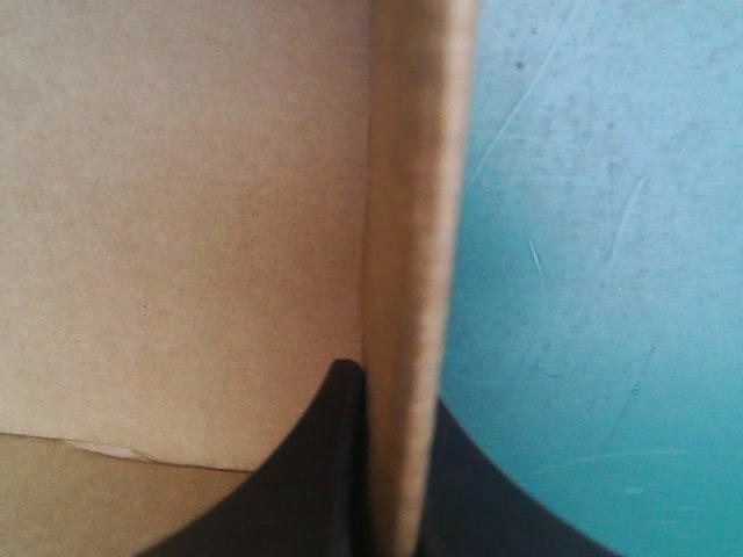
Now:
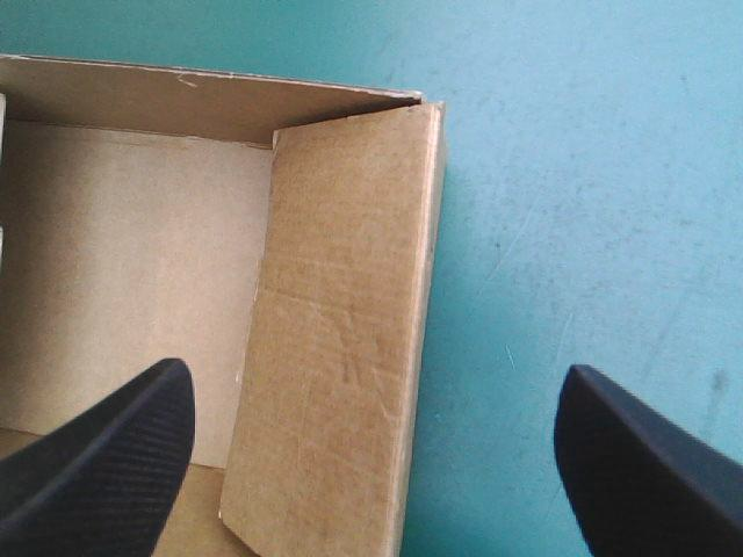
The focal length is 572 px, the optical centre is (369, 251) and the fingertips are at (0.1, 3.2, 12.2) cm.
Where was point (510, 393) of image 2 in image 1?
[532, 314]
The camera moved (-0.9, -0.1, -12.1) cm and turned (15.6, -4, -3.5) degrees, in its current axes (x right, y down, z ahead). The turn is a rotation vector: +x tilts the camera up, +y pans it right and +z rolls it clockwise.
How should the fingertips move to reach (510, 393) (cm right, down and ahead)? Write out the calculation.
Match in image 1: (532, 314)
Lens distortion: small
Without the rotation = (532, 314) rotated by (-15.6, 4, 3.5) degrees = (581, 497)
Shift in y = 497 - 393 = 104 px
Pixels from centre = 497 - 251 = 246 px
Depth = (focal length * move down - pixels from centre * move ahead) / shift = (572 * (-0.1) - 246 * (-12.1)) / 104 = (-57.2 - (-2976.6)) / 104 = 2919.4 / 104 = 28.1 cm
Right of the camera = (x - centre x) * depth / focal length = (510 - 369) * 28.1 / 572 = 6.9 cm
Down from the camera = (y - centre y) * depth / focal length = (393 - 251) * 28.1 / 572 = 7.0 cm
From the fingertips = (right, down, depth) - fingertips = (6.9, 7.0, 28.1) - (0.1, 3.2, 12.2) = (6.8, 3.8, 15.9) cm
Would the fingertips close on that exact spot? no
